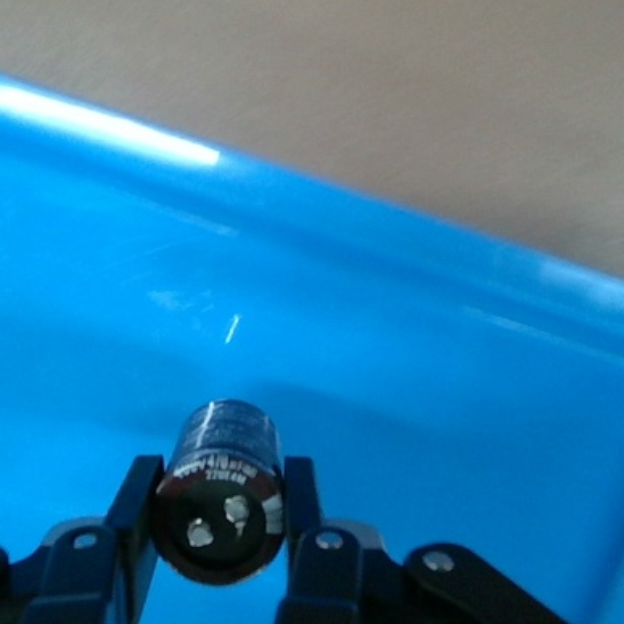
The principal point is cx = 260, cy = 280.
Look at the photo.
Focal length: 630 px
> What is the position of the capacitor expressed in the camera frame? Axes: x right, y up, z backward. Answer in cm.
(-0.9, -4.5, -13.4)
